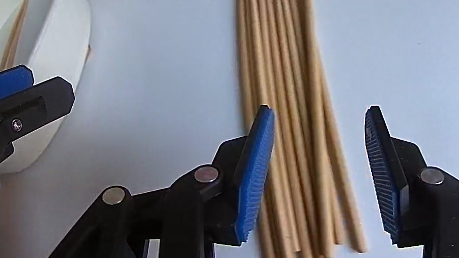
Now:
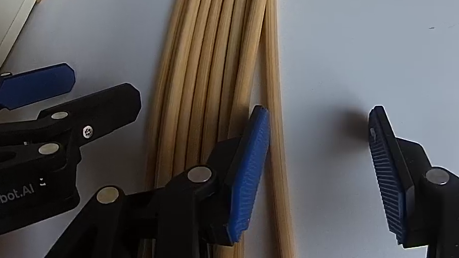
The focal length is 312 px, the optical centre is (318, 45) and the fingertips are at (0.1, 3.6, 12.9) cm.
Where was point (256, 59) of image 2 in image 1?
[320, 97]
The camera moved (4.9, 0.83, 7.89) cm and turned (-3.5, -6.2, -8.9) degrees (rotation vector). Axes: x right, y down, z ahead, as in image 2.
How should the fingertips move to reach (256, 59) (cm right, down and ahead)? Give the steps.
In image 1: (320, 97)
Lens distortion: small
Without the rotation = (320, 97) rotated by (3.5, 6.2, 8.9) degrees = (347, 80)
Shift in x = 347 − 256 = 91 px
Pixels from centre = 347 − 318 = 29 px
Depth = (focal length × move right − pixels from centre × move ahead) ÷ shift = (312 × 4.9 − 29 × 7.89) ÷ 91 = (1528.8 − 228.81) ÷ 91 = 1299.99 ÷ 91 = 14.3 cm
Right of the camera = (x − centre x) × depth ÷ focal length = (256 − 318) × 14.3 ÷ 312 = -2.8 cm
Down from the camera = (y − centre y) × depth ÷ focal length = (59 − 45) × 14.3 ÷ 312 = 0.6 cm
From the fingertips = (right, down, depth) − fingertips = (-2.8, 0.6, 14.3) − (0.1, 3.6, 12.9) = (-2.9, -3.0, 1.4) cm
Between the fingers? no
